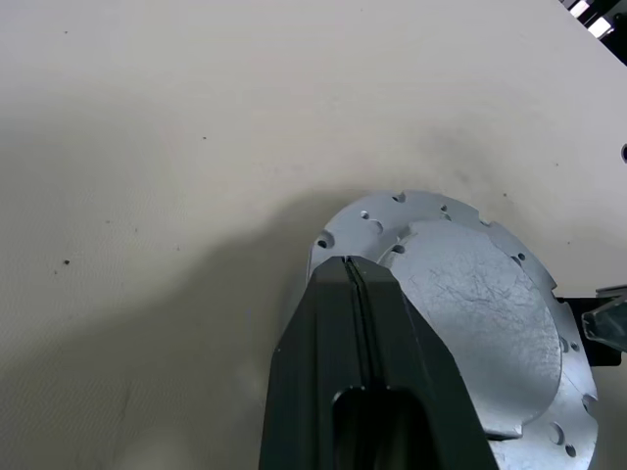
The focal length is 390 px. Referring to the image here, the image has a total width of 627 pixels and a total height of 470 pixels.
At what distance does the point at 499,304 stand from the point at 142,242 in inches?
4.22

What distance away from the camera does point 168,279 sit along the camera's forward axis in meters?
0.112

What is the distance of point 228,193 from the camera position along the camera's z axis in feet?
0.438

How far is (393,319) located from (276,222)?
0.259 ft

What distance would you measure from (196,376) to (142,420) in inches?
0.64

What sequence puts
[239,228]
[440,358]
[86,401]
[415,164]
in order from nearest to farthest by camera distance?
1. [440,358]
2. [86,401]
3. [239,228]
4. [415,164]

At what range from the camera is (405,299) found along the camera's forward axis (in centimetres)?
7.1

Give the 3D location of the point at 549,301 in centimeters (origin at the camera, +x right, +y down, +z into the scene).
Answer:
(7.9, 2.2, 12.5)

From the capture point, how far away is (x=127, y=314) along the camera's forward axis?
104 millimetres

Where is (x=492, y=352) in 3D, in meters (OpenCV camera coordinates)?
(0.049, 0.032, 0.104)

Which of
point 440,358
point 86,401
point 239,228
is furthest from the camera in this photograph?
point 239,228

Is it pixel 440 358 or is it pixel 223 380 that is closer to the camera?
pixel 440 358

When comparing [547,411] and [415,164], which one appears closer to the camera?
[547,411]

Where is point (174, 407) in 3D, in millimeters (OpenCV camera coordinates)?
(-35, 45, 98)

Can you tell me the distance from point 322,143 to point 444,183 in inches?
2.67

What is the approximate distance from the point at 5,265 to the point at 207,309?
0.172 ft

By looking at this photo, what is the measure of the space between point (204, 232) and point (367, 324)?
0.074 metres

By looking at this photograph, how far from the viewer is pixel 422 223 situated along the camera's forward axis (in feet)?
0.399

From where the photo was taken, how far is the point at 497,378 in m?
0.101

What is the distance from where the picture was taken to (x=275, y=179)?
5.74 inches

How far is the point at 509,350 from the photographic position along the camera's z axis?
0.106 meters

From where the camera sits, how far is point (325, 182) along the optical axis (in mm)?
157

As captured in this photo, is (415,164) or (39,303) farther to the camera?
(415,164)
